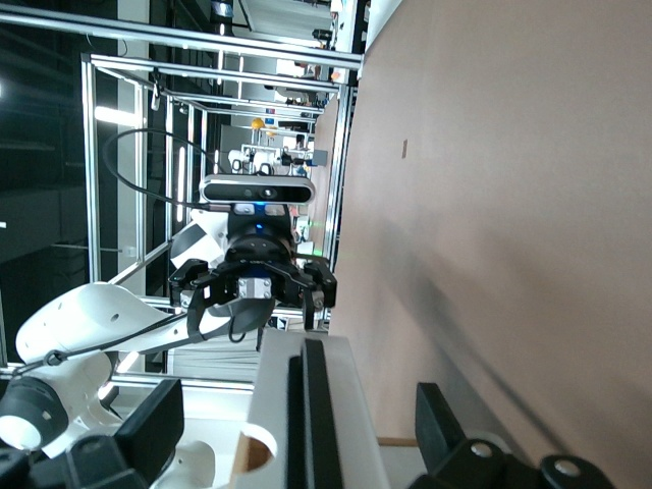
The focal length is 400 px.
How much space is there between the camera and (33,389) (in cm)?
52.0

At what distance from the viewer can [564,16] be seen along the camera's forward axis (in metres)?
0.265

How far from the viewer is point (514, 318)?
29.3 cm

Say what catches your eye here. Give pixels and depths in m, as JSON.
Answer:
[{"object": "handle", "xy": [324, 417], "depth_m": 0.169}]

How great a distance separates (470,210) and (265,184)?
0.209 meters

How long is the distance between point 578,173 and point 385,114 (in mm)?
591

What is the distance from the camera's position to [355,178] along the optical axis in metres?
1.107

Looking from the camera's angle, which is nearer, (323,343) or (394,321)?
(323,343)

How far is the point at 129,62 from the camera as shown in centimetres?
173.4

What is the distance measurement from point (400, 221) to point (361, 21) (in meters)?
1.162

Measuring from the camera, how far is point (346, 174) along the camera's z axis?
1.285 meters

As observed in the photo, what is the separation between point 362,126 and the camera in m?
1.059

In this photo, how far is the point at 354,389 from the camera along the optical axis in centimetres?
19.4

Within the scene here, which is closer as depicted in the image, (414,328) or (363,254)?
(414,328)

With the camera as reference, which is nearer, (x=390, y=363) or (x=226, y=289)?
(x=226, y=289)

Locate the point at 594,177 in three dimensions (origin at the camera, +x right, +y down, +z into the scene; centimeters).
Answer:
(15.4, -4.0, 22.7)

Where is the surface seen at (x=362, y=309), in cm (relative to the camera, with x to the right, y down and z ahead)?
(7.3, 13.7, 86.1)

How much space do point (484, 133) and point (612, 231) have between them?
183 millimetres
